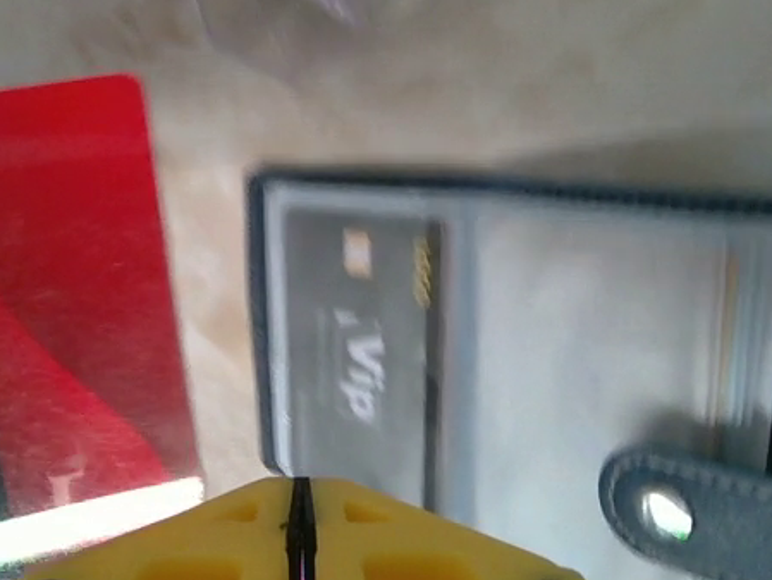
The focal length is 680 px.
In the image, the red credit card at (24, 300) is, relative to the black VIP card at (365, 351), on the left.
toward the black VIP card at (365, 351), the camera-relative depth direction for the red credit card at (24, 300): farther
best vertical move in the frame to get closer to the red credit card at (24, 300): up
